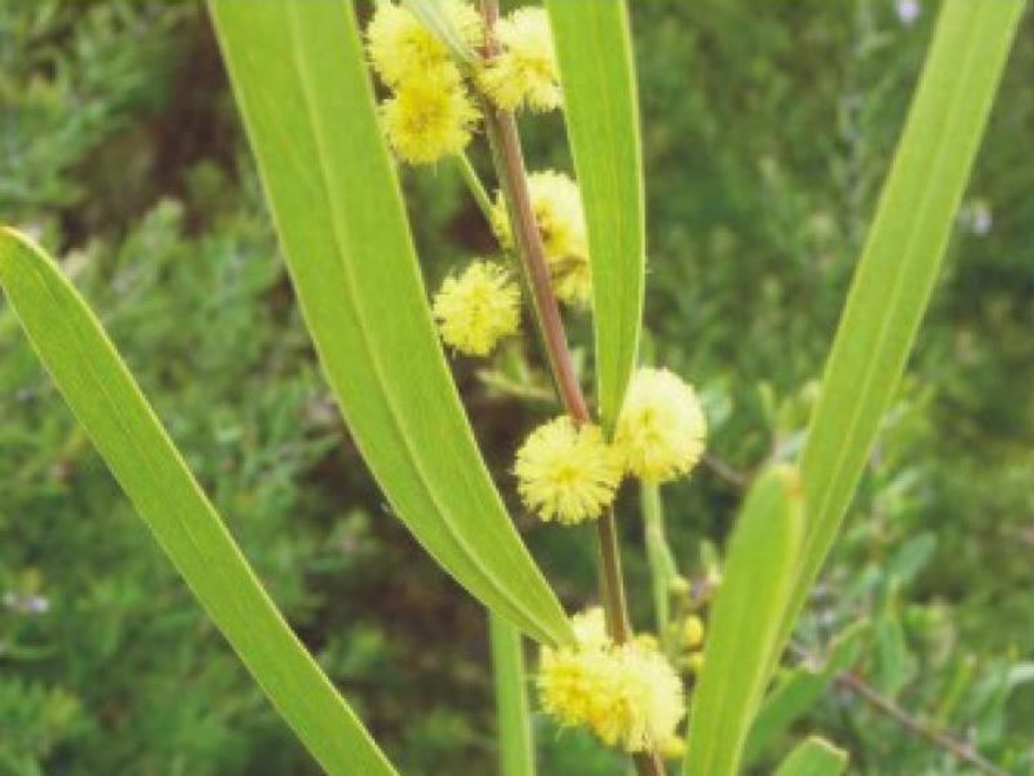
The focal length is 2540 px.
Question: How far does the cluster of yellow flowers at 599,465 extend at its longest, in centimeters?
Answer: 1.4

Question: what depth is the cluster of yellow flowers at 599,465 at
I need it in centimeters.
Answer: 17.7

